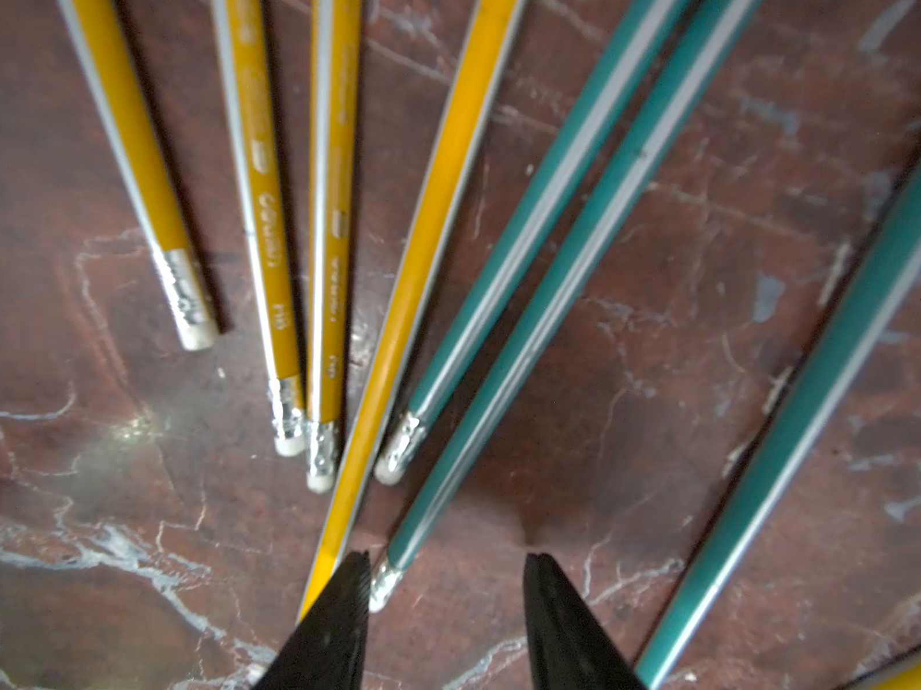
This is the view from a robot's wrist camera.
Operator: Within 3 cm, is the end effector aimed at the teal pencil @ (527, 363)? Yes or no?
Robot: No.
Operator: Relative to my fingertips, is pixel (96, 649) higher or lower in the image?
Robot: Pixel (96, 649) is lower in the image.
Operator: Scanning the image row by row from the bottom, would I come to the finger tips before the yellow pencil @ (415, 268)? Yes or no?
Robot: Yes.
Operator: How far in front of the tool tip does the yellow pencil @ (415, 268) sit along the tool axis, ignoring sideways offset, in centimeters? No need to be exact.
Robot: 1 cm ahead.
